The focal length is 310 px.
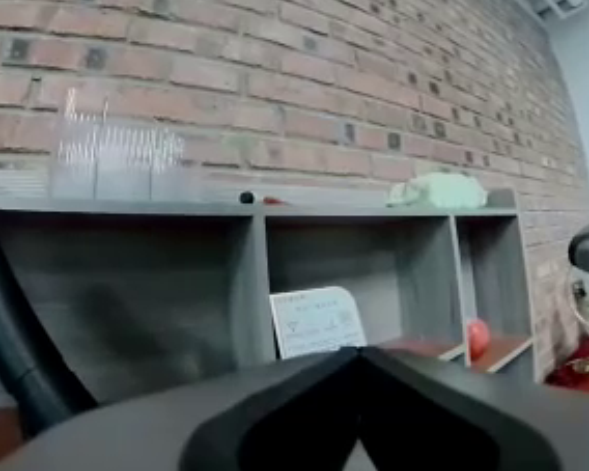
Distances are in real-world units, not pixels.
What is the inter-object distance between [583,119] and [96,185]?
7.510 feet

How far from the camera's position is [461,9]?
0.836 meters

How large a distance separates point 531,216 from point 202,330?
1.024m

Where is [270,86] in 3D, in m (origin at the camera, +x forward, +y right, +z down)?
(0.488, -0.046, -0.247)

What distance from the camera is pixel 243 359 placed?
0.361 meters

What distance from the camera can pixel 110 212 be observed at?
251mm

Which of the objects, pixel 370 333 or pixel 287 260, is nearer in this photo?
pixel 287 260

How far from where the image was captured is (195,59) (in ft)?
1.429

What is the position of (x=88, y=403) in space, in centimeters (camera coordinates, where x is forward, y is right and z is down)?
(18.7, -13.9, 11.3)

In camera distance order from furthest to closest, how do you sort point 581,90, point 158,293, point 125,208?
1. point 581,90
2. point 158,293
3. point 125,208

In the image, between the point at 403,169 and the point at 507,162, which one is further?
the point at 507,162

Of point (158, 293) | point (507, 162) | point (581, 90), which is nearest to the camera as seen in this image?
point (158, 293)

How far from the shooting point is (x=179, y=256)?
1.309ft

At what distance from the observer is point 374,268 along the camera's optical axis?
0.532 meters

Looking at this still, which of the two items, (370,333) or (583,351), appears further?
(583,351)

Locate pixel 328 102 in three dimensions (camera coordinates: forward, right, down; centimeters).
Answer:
(53.6, 5.8, -24.3)

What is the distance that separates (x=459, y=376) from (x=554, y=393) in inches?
1.05

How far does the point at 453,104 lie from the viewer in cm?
71.4

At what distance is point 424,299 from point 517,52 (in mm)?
1314

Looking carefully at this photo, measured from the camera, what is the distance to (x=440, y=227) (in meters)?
0.457

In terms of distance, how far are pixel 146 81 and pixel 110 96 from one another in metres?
0.053

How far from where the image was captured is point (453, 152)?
68.8 centimetres

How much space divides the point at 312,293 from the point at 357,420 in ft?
1.034
